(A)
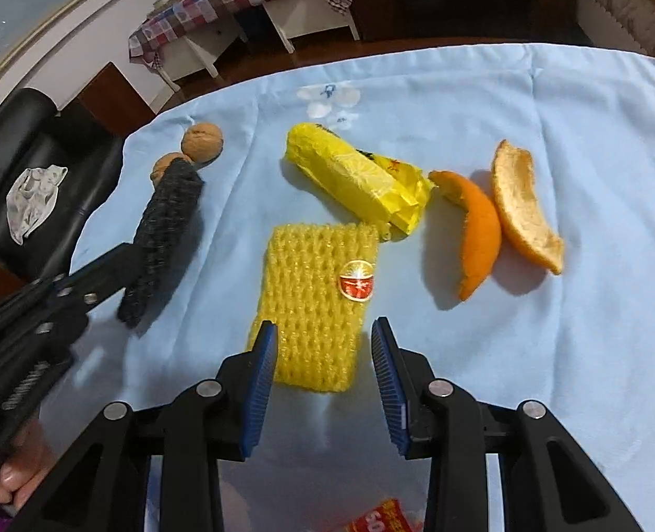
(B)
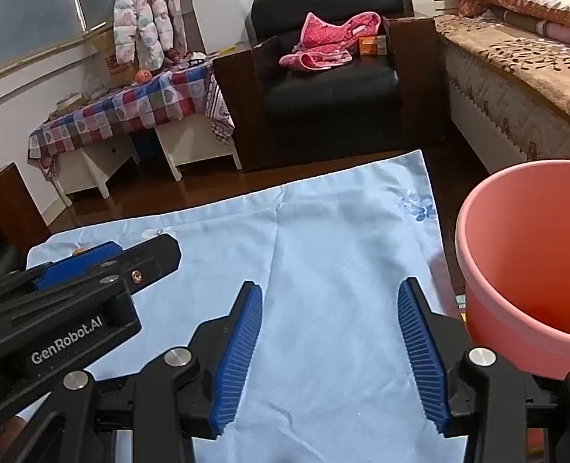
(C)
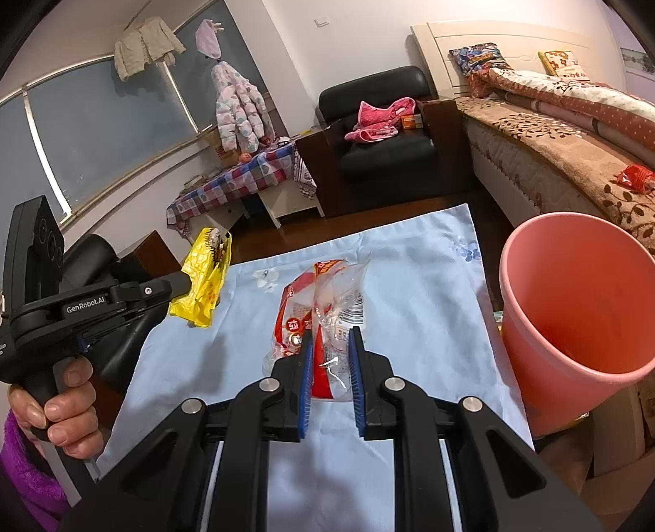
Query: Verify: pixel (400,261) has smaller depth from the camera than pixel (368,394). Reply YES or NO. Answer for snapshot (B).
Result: NO
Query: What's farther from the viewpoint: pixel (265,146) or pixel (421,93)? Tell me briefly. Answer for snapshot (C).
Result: The farther one is pixel (265,146).
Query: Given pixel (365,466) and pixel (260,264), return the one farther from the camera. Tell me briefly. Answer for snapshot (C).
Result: Pixel (260,264), it's more distant.
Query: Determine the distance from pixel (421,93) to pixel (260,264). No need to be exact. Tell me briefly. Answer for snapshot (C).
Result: Roughly 169cm in a straight line.
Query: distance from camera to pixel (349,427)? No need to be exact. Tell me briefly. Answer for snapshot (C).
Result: The depth is 18cm.
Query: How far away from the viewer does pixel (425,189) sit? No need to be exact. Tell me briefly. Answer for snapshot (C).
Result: It's roughly 131cm from the lens.
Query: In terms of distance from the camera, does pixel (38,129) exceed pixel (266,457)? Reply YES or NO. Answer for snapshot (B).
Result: YES
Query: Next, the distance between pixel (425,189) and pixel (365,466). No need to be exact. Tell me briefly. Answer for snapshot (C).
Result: roughly 140cm
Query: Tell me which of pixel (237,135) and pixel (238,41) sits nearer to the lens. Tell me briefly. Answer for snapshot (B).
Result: Pretty sure it's pixel (237,135).
